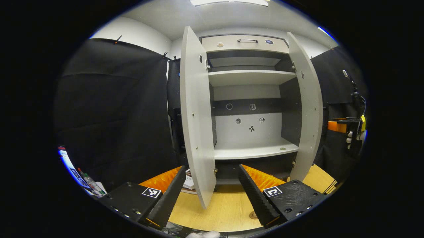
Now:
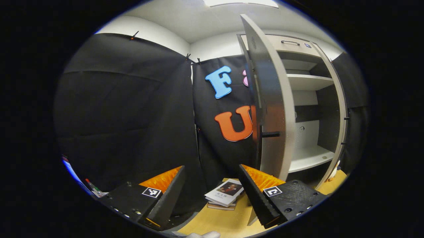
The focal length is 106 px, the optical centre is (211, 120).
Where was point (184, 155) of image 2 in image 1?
[159, 144]
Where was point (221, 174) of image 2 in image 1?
hidden
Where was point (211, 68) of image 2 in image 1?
hidden
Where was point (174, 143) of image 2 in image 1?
[149, 132]
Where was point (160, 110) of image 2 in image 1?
[137, 104]
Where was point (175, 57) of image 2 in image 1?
[153, 56]
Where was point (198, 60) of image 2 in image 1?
[174, 57]
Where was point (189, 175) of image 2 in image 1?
[165, 162]
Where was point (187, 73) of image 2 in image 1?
[163, 70]
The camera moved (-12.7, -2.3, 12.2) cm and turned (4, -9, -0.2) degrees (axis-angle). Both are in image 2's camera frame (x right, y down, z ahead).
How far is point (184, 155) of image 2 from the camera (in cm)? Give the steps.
Match in image 1: (159, 144)
Lens distortion: too large to triangulate
Depth ≈ 86.3 cm
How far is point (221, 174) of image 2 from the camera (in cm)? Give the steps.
Match in image 1: hidden, so can't triangulate
Depth ≈ 96.2 cm
